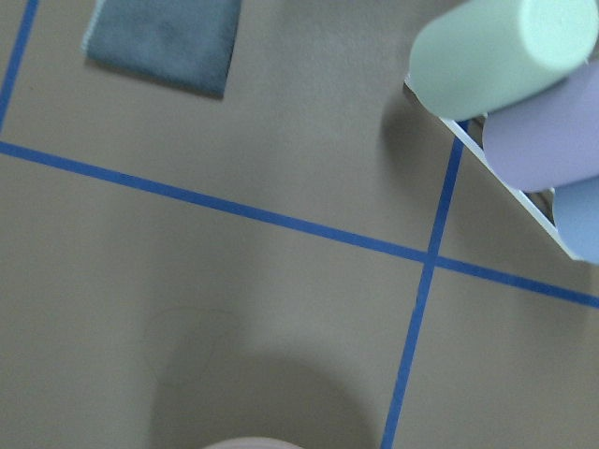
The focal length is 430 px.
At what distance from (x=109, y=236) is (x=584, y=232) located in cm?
37.8

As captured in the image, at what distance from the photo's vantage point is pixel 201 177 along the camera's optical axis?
38.3cm

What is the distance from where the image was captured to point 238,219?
0.38 metres

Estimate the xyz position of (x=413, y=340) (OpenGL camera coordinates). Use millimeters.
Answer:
(100, -104, -386)

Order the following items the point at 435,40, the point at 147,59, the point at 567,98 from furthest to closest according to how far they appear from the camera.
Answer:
the point at 147,59
the point at 435,40
the point at 567,98

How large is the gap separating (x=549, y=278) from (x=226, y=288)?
0.29m

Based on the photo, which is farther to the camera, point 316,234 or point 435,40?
point 316,234

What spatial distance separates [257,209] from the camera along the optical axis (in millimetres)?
384

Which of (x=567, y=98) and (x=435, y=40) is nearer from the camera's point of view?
(x=567, y=98)

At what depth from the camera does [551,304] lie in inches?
15.41

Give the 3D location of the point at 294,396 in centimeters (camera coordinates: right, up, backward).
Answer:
(-0.6, -15.2, -38.0)

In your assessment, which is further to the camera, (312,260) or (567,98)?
(312,260)

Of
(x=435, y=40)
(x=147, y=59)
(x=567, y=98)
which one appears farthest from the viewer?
(x=147, y=59)

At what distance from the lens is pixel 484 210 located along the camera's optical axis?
15.41 inches

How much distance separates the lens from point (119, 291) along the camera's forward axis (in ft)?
1.24

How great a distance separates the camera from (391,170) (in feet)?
1.28

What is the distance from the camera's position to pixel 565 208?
32.2 centimetres

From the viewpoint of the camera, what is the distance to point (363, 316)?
0.38 m

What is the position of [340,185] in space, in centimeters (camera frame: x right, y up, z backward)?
(3.5, 3.4, -38.7)

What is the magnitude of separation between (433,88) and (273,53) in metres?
0.15

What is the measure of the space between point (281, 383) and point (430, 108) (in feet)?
0.85

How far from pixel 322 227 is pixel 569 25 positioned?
0.744 ft

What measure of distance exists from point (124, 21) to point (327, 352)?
0.34 metres
